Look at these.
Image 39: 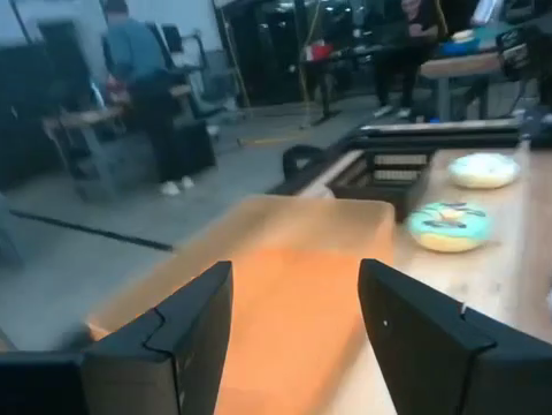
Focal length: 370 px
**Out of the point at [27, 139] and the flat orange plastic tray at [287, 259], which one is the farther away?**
Farther: the point at [27, 139]

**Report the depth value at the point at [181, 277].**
0.39 m, roughly.

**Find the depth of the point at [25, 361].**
Its depth is about 0.03 m.

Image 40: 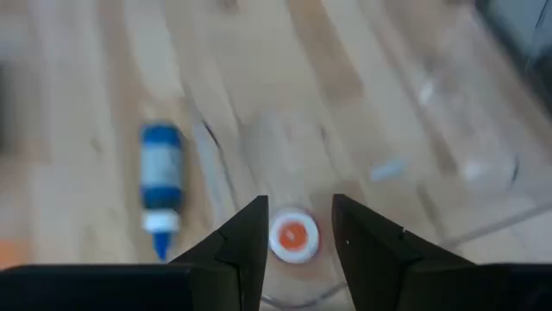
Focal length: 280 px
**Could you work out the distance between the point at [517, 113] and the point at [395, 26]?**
Close to 0.14 m.

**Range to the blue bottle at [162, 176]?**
It's about 0.24 m away.

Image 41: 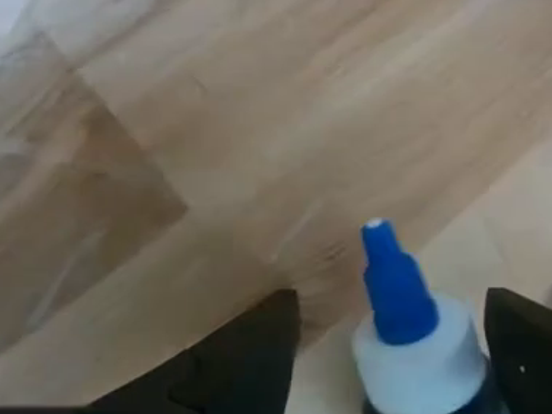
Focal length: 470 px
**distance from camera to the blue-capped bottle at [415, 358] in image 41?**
The blue-capped bottle at [415, 358] in image 41 sits about 0.09 m away.

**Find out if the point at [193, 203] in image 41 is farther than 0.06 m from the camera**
yes

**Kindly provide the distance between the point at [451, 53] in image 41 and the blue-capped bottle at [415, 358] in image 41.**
Roughly 0.07 m in a straight line.

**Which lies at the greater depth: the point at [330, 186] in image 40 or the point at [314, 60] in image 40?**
That would be the point at [314, 60] in image 40.

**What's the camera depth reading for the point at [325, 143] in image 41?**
0.11 m, roughly.

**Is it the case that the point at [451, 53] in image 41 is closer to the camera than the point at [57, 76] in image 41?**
no

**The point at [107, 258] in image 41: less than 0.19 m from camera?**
yes

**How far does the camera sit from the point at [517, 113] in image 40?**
Depth: 0.26 m.

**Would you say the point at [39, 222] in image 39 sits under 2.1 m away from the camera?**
no

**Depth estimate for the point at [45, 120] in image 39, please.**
The camera is 3.47 m from the point at [45, 120] in image 39.

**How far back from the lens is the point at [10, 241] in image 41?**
The camera is 0.09 m from the point at [10, 241] in image 41.

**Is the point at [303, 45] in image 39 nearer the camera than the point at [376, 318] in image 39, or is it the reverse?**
The nearer one is the point at [376, 318] in image 39.

